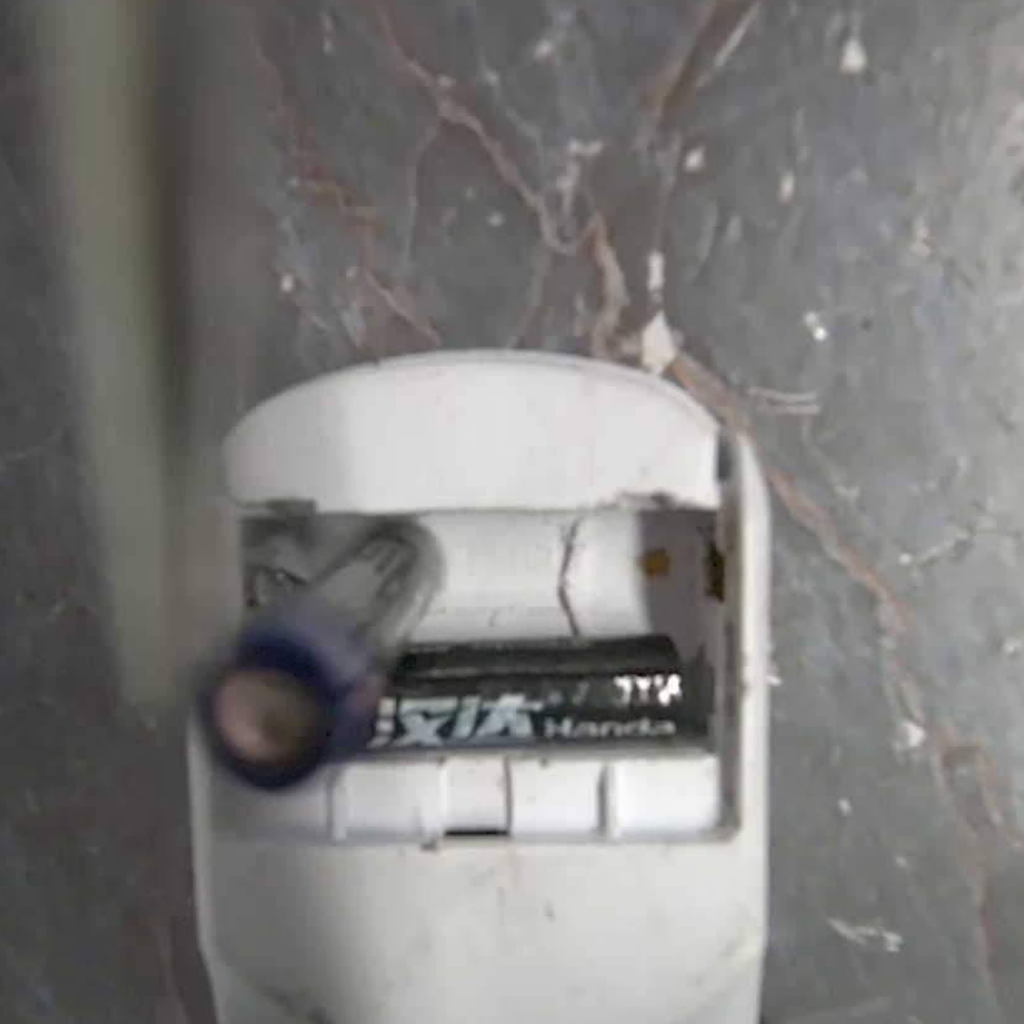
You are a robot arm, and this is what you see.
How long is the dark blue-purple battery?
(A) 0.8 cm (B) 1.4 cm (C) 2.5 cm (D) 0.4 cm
C
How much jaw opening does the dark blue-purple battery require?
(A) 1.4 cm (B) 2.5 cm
A
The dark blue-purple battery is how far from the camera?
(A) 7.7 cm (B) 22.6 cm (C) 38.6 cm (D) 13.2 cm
A
